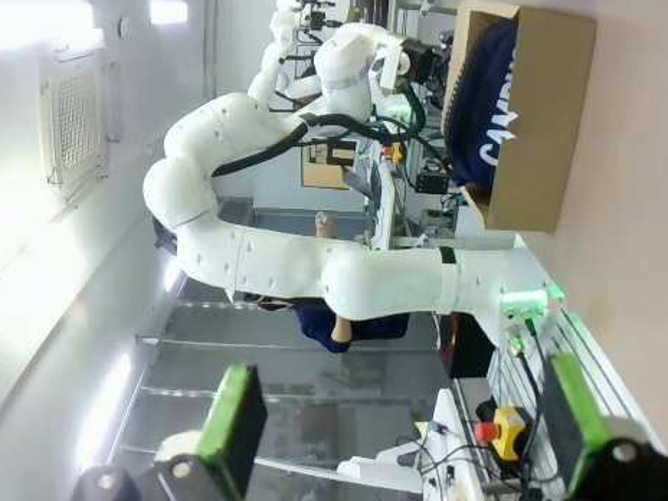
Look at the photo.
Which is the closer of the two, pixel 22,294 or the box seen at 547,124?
The box seen at 547,124.

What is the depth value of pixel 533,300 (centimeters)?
81.0 centimeters.

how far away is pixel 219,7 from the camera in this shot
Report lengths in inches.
205.2 inches.

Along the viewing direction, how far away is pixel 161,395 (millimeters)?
3764 millimeters.

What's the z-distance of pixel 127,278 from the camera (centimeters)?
371.7 centimeters.

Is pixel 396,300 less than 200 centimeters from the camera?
Yep.

